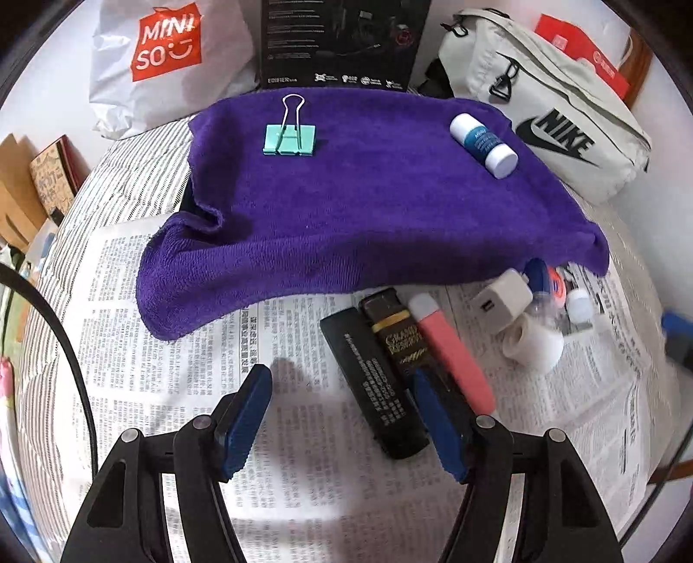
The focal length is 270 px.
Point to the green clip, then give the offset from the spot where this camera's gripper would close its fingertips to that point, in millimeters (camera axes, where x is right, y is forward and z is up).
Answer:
(288, 138), offset (-44, 56, 168)

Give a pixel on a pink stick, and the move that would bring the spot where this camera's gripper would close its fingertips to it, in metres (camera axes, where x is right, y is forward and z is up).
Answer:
(451,350), offset (0.057, -0.002, 0.009)

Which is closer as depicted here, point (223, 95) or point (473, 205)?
point (473, 205)

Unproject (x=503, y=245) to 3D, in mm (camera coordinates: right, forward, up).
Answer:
(97, 137, 33)

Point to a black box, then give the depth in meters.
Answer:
[377, 385], 0.116 meters

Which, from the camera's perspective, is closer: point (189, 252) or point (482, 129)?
point (189, 252)

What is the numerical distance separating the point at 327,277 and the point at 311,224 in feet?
0.155

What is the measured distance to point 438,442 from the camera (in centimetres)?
7.9

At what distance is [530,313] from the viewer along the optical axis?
0.427 ft

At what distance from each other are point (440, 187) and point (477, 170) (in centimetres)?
6.7

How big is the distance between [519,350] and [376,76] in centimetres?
37.5

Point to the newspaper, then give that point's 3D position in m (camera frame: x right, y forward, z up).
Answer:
[302, 476], at (-0.018, 0.102, -0.081)

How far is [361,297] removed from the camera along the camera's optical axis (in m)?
0.149

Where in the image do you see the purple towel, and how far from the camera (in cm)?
(368, 208), 17.3 cm

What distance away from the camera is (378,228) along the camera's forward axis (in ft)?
0.544

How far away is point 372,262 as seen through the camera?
0.130 meters

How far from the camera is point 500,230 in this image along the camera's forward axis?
18.1 cm

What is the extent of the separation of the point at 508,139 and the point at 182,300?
0.358 meters

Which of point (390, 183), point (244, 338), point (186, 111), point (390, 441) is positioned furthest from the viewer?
point (186, 111)

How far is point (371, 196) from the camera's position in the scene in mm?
179

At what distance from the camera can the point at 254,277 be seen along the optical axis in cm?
12.2

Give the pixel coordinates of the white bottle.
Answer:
[484, 145]

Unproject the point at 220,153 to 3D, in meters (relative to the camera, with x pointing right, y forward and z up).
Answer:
(-0.094, 0.168, 0.115)
